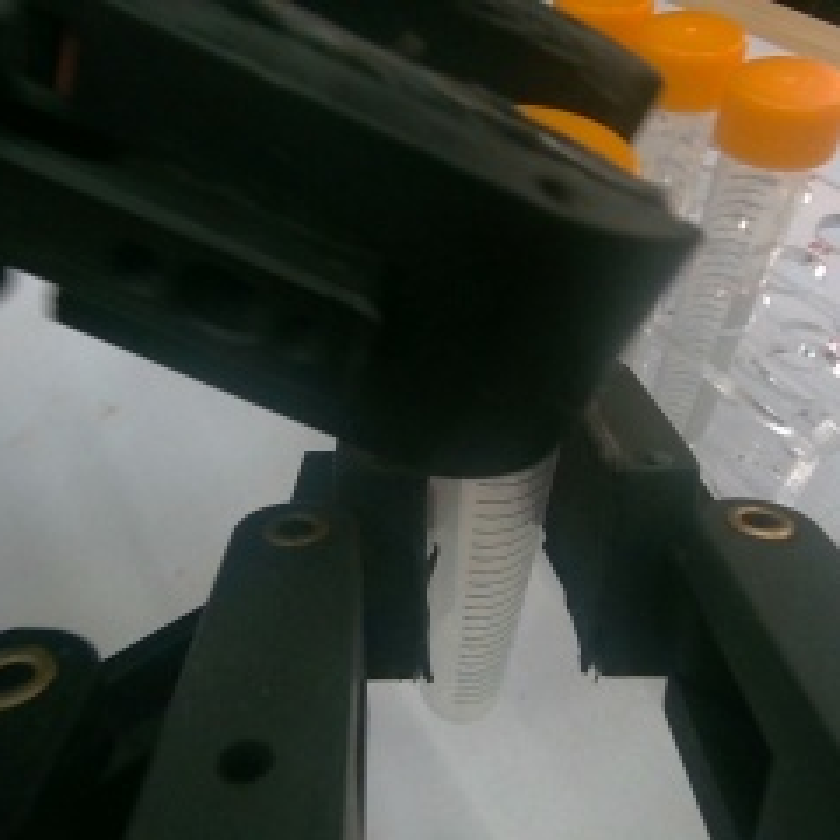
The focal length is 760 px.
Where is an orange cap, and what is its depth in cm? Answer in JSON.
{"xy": [789, 96], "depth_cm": 12.5}
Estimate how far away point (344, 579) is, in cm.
6.7
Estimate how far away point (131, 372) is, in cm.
25.7
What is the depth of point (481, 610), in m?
0.105
